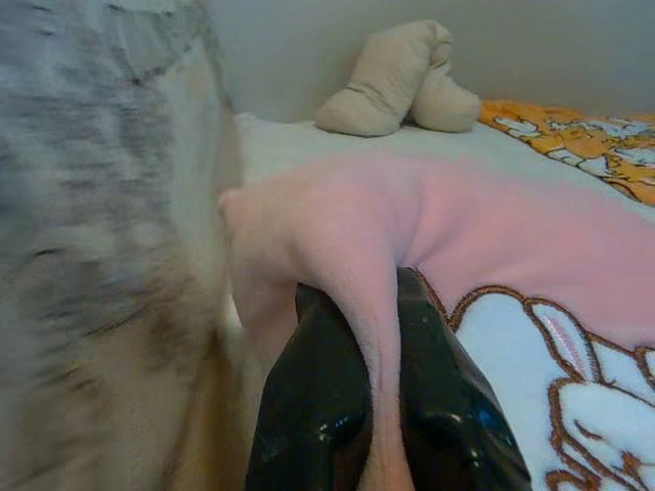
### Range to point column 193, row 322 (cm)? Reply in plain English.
Looks like 33.7 centimetres.

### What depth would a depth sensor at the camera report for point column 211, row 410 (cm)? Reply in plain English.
About 32.8 centimetres.

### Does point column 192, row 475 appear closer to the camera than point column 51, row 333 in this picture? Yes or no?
No

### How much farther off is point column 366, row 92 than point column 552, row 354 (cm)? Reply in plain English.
Point column 366, row 92 is farther by 105.6 centimetres.

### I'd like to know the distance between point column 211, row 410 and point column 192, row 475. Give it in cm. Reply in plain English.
They're about 6.4 centimetres apart.

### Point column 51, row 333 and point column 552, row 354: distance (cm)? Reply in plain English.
roughly 15.7 centimetres

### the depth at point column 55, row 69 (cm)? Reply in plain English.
Approximately 18.6 centimetres.

